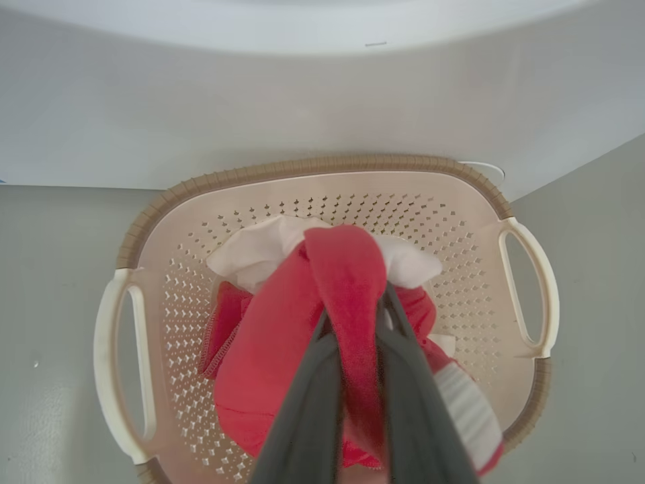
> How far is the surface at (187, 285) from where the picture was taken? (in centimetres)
It's roughly 29.0 centimetres from the lens.
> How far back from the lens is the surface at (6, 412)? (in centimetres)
30.9 centimetres.
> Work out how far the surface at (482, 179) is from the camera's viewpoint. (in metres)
0.268 metres or so.
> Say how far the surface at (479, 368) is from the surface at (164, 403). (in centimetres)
Best guess: 25.8 centimetres.
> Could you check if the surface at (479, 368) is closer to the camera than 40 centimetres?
yes
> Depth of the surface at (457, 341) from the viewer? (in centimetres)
The surface at (457, 341) sits about 30.7 centimetres away.
